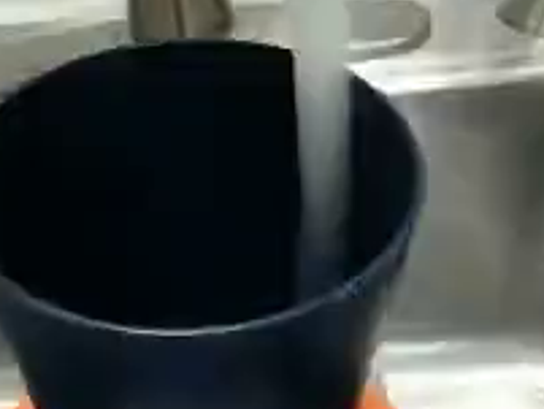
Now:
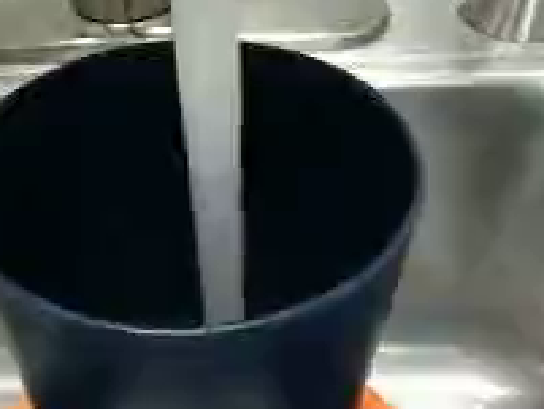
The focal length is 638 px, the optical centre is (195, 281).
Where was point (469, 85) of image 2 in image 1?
[511, 82]
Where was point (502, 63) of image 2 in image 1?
[543, 58]
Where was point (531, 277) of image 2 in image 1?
out of view
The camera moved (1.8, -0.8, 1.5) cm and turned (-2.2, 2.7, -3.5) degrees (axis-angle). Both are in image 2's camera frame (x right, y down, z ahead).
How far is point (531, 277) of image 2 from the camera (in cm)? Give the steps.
Same point in image 1: out of view, so can't triangulate
Depth ≈ 31.7 cm
